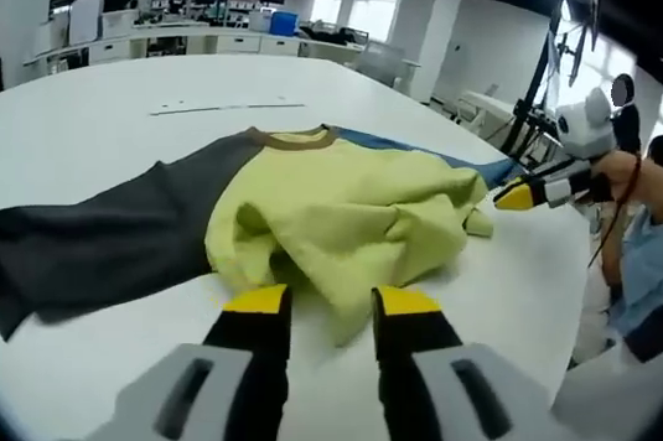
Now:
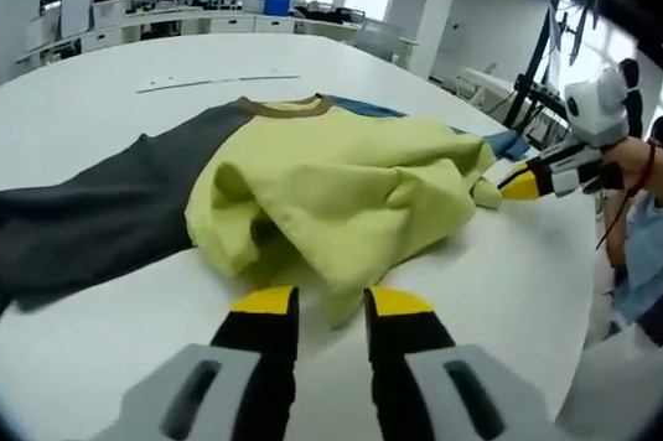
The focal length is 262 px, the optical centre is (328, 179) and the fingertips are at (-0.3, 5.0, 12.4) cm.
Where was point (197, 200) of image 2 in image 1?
[216, 230]
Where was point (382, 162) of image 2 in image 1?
[382, 201]
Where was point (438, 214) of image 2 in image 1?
[432, 246]
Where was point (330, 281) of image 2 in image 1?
[336, 306]
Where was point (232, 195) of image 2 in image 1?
[250, 228]
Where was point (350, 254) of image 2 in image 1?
[354, 282]
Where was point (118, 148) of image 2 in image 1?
[133, 173]
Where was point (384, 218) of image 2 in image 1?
[384, 250]
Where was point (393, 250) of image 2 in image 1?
[391, 279]
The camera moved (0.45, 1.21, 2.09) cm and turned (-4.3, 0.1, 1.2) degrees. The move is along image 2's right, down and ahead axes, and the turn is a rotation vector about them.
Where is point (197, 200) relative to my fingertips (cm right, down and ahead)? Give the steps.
Same point in image 1: (216, 230)
Lens distortion: too large to triangulate
Estimated depth ≈ 16.7 cm
Right of the camera ≈ -9.2 cm
Down from the camera ≈ 1.5 cm
From the fingertips = (right, down, depth) - fingertips = (-9.2, 1.5, 16.7) - (-0.3, 5.0, 12.4) = (-8.9, -3.5, 4.3) cm
Between the fingers? no
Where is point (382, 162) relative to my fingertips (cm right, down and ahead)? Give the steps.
Same point in image 1: (382, 201)
Lens distortion: small
Corrected for the turn = (382, 201) rotated by (4.3, -0.1, -1.2) degrees = (382, 180)
Parallax in y = 180 - 162 = 18 px
Pixels from centre = 180 - 179 = 1 px
Depth = (focal length × move down - pixels from centre × move ahead) / parallax = (262 × 1.21 - 1 × 2.09) / 18 = (317.02 - 2.09) / 18 = 314.93 / 18 = 17.5 cm
Right of the camera = (x - centre x) × depth / focal length = (382 - 328) × 17.5 / 262 = 3.6 cm
Down from the camera = (y - centre y) × depth / focal length = (162 - 179) × 17.5 / 262 = -1.1 cm
From the fingertips = (right, down, depth) - fingertips = (3.6, -1.1, 17.5) - (-0.3, 5.0, 12.4) = (3.9, -6.1, 5.1) cm
Between the fingers? no
